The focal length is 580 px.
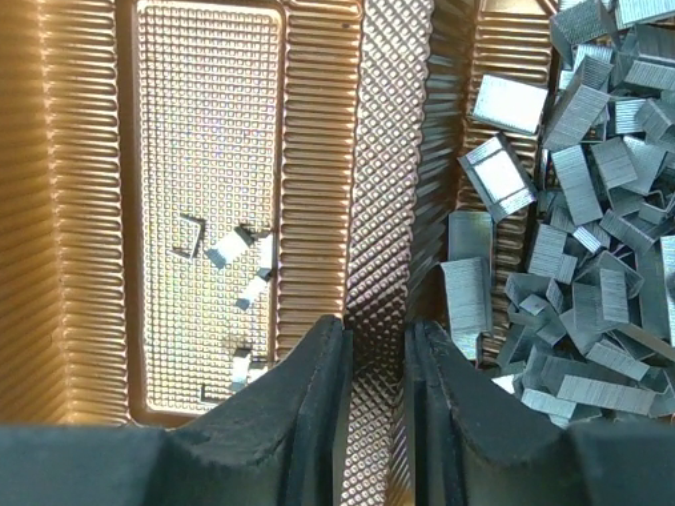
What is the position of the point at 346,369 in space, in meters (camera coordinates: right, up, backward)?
(0.002, -0.026, -0.129)

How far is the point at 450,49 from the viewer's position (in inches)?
5.22

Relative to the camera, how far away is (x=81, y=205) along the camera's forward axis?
18.9 cm

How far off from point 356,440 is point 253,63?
0.109 meters

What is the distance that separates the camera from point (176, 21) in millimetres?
170

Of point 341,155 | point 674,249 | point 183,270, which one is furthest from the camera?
point 183,270

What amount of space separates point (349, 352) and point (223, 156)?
78 mm

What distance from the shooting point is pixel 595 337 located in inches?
6.17

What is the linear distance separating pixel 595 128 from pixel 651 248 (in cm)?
3.5

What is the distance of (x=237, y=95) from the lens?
0.569 ft

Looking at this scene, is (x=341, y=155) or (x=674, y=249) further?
(x=341, y=155)

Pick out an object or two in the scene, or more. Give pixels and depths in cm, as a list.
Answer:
- brown tray (394, 137): 12.5 cm
- staples (641, 204): 14.4 cm

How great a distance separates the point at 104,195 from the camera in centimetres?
18.8

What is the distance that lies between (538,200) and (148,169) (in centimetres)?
11.8

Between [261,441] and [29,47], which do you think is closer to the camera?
[261,441]

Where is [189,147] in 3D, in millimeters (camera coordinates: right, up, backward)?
(-45, 32, -181)

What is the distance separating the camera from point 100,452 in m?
0.034

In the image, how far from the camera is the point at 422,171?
12.9 centimetres
